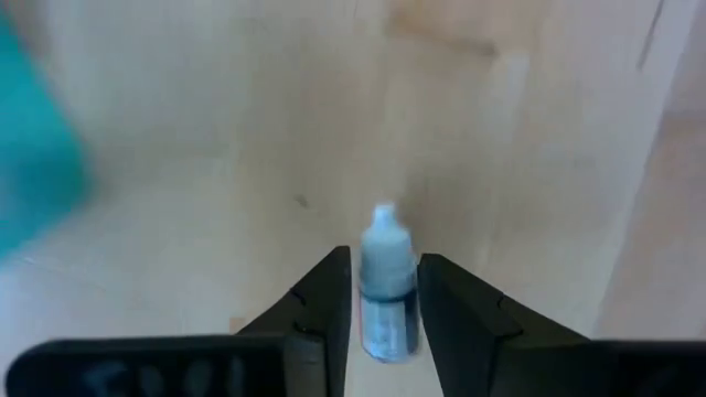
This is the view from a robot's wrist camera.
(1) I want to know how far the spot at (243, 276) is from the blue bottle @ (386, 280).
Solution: 4.9 cm
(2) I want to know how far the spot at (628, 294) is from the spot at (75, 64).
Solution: 19.3 cm
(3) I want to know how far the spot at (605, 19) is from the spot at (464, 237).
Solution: 7.5 cm
